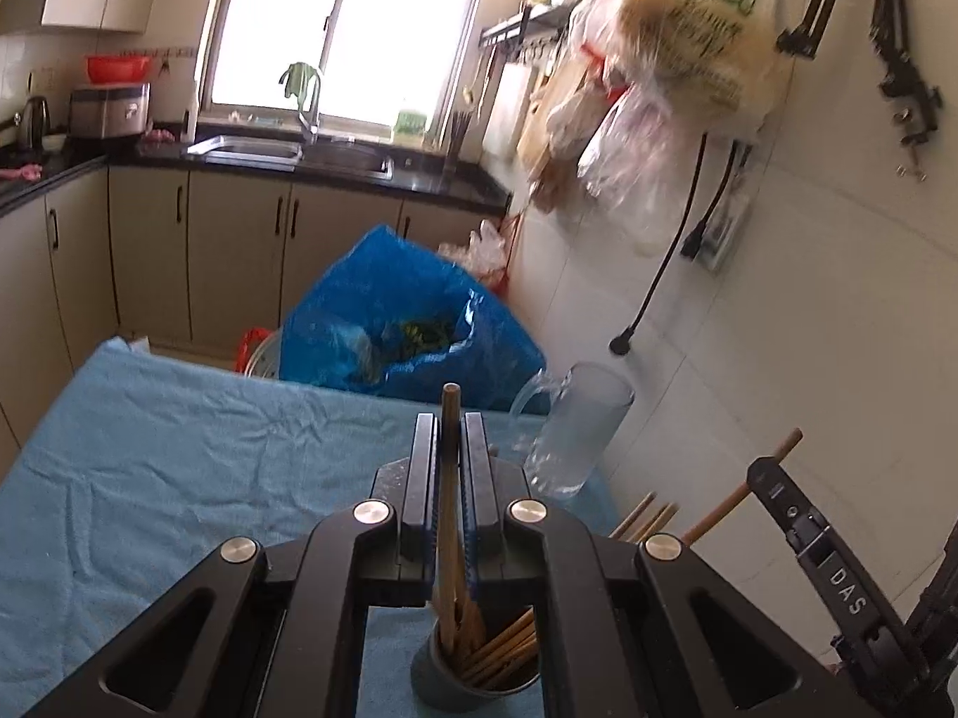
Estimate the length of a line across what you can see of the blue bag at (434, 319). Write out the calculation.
Physical size ≈ 41.0 cm
Edge pixels: (304, 298), (529, 336)
Size in pixels = √((529 − 304)² + (336 − 298)²) = 228 px
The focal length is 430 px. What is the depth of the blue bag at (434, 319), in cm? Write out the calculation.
Depth = focal length × physical size ÷ size in pixels = 430 × 41.0 ÷ 228 = 77.3 cm
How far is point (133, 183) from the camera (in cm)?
115.9
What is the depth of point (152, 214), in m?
1.226
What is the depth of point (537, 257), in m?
1.121
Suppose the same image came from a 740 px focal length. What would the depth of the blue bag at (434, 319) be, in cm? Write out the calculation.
Depth = focal length × physical size ÷ size in pixels = 740 × 41.0 ÷ 228 = 133.1 cm
